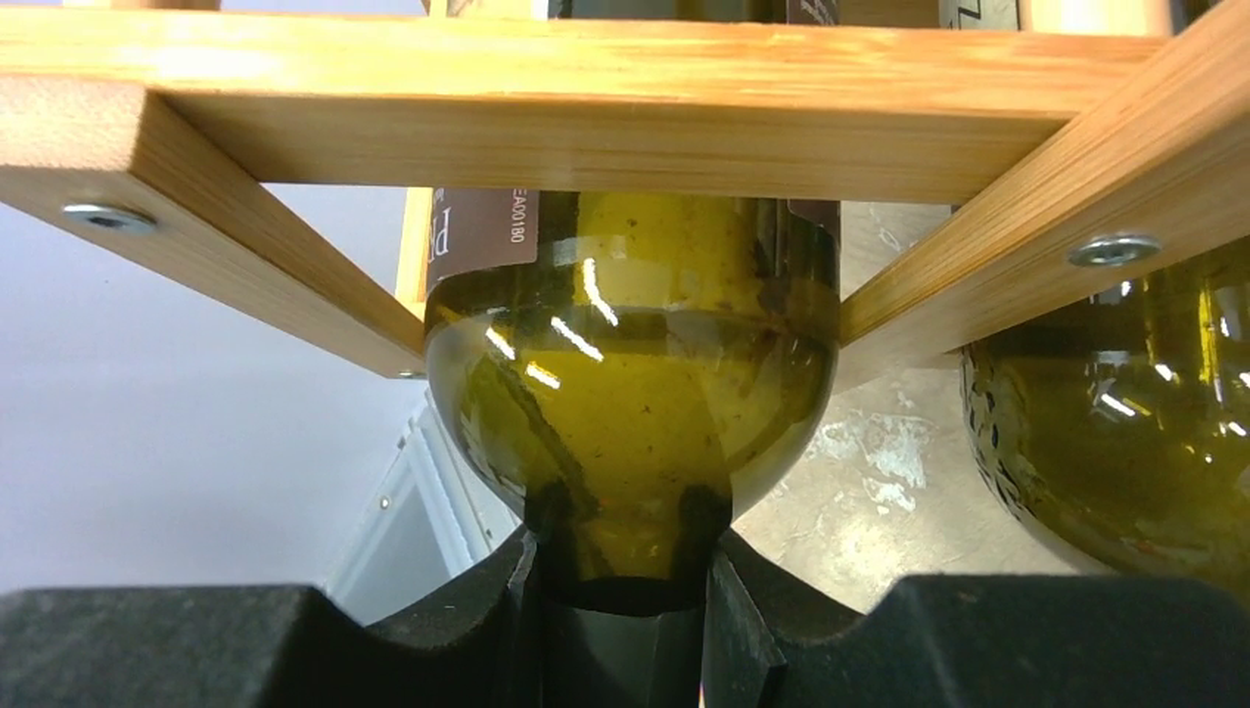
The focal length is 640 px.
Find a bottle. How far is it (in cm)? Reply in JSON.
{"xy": [631, 354], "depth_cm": 9.0}
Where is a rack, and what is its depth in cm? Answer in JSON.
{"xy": [176, 103], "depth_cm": 6.0}
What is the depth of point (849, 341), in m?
0.111
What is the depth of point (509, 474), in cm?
10.1
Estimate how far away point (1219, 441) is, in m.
0.097
